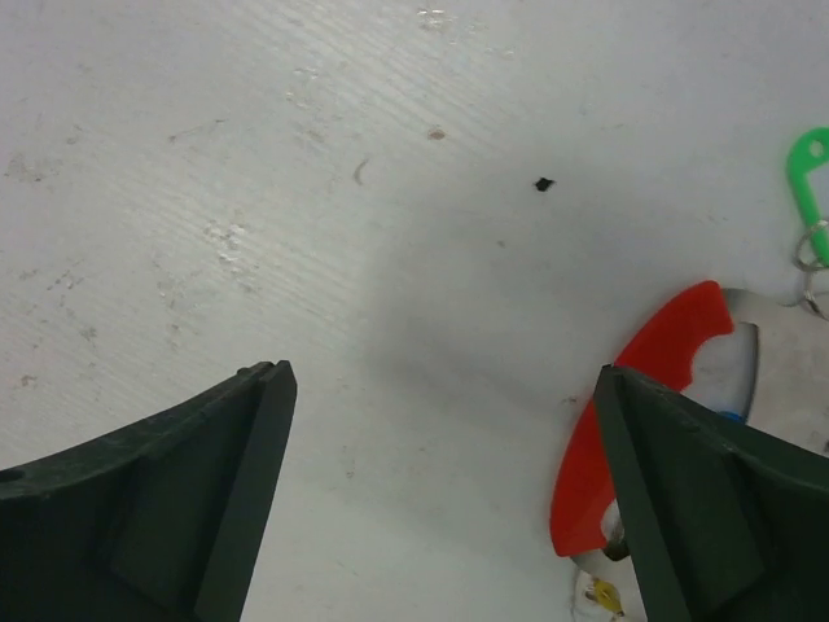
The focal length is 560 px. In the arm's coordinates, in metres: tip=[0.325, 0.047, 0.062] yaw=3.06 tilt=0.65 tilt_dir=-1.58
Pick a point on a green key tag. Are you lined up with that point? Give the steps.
Green key tag: at (823, 145)
Where the gripper would land if it went straight down: (453, 325)
Gap right in the image ≈ 0.122 m
Gap up in the image ≈ 0.062 m
Image right, in the arm's axes = (cos(yaw), sin(yaw)) = (cos(3.06), sin(3.06)) = (-0.997, 0.082)
Image up, in the arm's axes = (-sin(yaw), cos(yaw)) = (-0.082, -0.997)
Move = gap right × image right + gap up × image up = 0.122 × (-0.997, 0.082) + 0.062 × (-0.082, -0.997) = (-0.127, -0.052) m
New position = tip + move = (0.325, 0.047) + (-0.127, -0.052) = (0.198, -0.005) m
Length of the move = √((-0.127)² + (-0.052)²) = 0.137 m
Lined up (within 0.02 m)? 0.137 ≥ 0.02, so no
